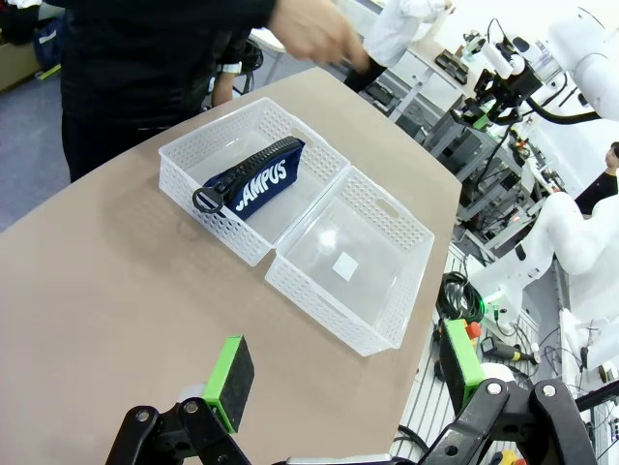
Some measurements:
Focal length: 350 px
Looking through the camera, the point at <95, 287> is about 37.4cm away.
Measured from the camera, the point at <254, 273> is 50.3cm away.
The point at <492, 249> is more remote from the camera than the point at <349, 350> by 217.5cm.
